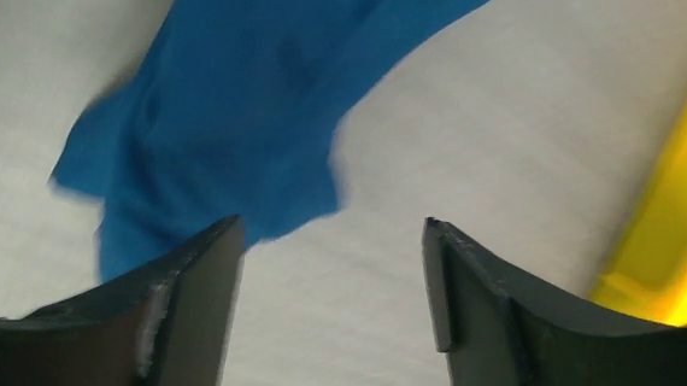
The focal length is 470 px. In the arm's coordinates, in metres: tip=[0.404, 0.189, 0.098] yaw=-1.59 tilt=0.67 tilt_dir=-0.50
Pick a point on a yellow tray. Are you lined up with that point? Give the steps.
Yellow tray: pixel (663, 273)
Going straight down, the gripper lands at: (292, 182)
Error right in the image ≈ 0.221 m
Error up in the image ≈ -0.076 m
Image right, in the arm's axes = (cos(yaw), sin(yaw)) = (cos(-1.59), sin(-1.59)) = (-0.019, -1.000)
Image up, in the arm's axes = (-sin(yaw), cos(yaw)) = (1.000, -0.019)
Move = error right × image right + error up × image up = 0.221 × (-0.019, -1.000) + (-0.076) × (1.000, -0.019) = (-0.080, -0.220) m
Goal = tip + move = (0.404, 0.189) + (-0.080, -0.220) = (0.324, -0.031) m
Distance to move = √((-0.080)² + (-0.220)²) = 0.234 m
Lined up (within 0.02 m)? 0.234 ≥ 0.02, so no
